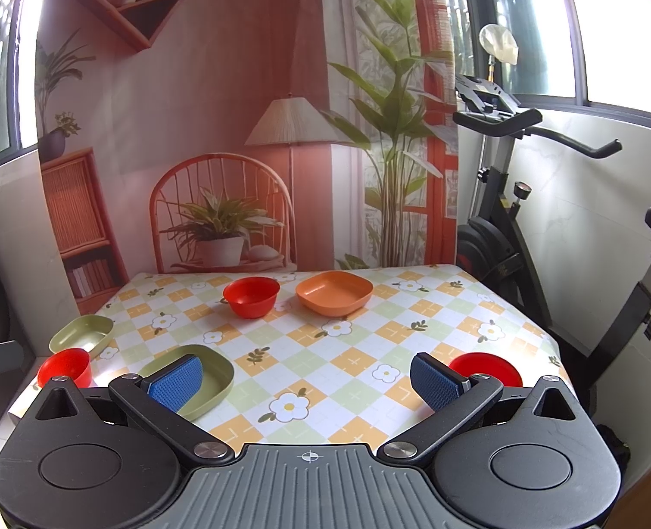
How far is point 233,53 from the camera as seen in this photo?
679mm

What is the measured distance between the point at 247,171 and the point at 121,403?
0.825m

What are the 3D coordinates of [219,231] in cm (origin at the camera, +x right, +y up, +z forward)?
(-30.6, 9.9, 89.5)

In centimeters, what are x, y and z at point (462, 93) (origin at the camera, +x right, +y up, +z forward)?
(42.0, 52.0, 81.6)

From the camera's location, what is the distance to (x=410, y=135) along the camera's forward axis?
33.67 inches

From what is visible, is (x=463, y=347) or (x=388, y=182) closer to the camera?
(x=463, y=347)

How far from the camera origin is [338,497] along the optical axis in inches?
1.70

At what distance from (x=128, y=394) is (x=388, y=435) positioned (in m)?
0.377

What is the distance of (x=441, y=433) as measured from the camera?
6.2 cm

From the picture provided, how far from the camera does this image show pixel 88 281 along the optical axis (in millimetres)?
834

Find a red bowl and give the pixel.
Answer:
[252,296]

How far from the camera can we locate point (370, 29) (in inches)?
28.11

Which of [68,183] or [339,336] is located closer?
[339,336]

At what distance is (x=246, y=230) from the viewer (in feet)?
2.979

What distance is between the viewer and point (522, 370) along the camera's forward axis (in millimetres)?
455

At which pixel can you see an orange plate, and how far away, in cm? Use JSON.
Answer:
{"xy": [334, 291], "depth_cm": 72.6}

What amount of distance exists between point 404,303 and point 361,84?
0.588m

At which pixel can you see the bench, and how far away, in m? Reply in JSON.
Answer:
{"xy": [364, 337], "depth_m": 0.573}

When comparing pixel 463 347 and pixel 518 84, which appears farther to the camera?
pixel 518 84

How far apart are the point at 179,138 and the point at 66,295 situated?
98.2 cm
